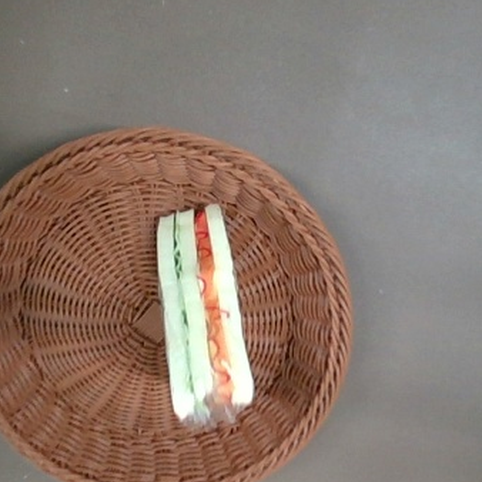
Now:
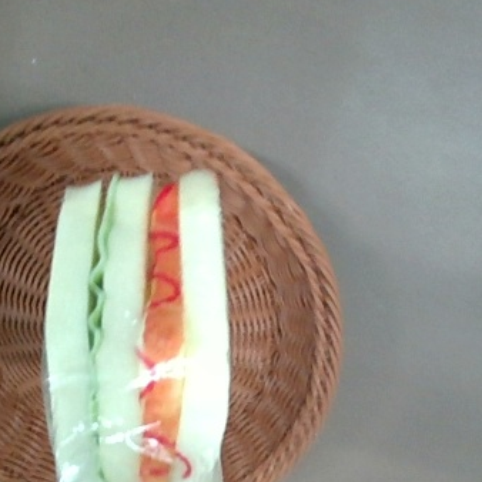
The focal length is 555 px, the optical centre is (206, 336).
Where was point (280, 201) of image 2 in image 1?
[295, 203]
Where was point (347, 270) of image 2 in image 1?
[349, 260]
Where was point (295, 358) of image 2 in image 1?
[312, 340]
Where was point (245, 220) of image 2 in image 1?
[260, 221]
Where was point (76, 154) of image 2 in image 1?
[111, 171]
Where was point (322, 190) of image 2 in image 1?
[325, 191]
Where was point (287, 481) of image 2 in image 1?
[304, 454]
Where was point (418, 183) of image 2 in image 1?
[407, 181]
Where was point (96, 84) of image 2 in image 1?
[123, 108]
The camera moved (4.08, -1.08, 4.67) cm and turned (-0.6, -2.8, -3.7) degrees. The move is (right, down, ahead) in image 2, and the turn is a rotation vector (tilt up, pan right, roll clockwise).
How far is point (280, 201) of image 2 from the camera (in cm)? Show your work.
Same point in image 1: (295, 203)
Lens distortion: small
Without the rotation = (295, 203) rotated by (0.6, 2.8, 3.7) degrees = (332, 203)
Disparity in x = 332 − 280 = 52 px
Pixels from centre = 332 − 206 = 126 px
Depth = (focal length × move right − pixels from centre × move ahead) / disparity = (555 × 4.08 − 126 × 4.67) / 52 = (2264.4 − 588.42) / 52 = 1675.98 / 52 = 32.2 cm
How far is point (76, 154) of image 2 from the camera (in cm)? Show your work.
Same point in image 1: (111, 171)
Lens distortion: small
Without the rotation = (111, 171) rotated by (0.6, 2.8, 3.7) degrees = (149, 161)
Disparity in x = 149 − 76 = 73 px
Pixels from centre = 149 − 206 = -57 px
Depth = (focal length × move right − pixels from centre × move ahead) / disparity = (555 × 4.08 − (-57) × 4.67) / 73 = (2264.4 − (-266.19)) / 73 = 2530.59 / 73 = 34.7 cm
